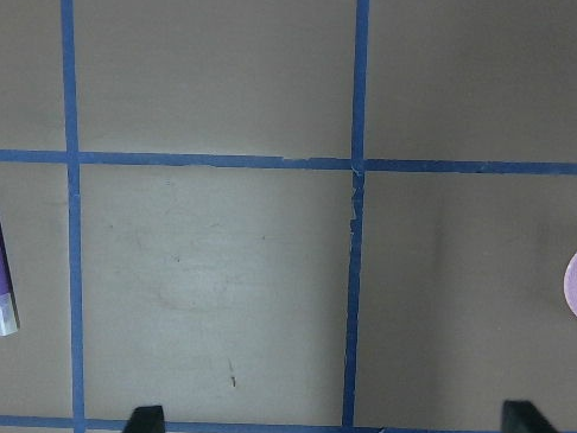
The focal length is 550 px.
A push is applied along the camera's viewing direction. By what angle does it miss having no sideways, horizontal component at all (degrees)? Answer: around 8 degrees
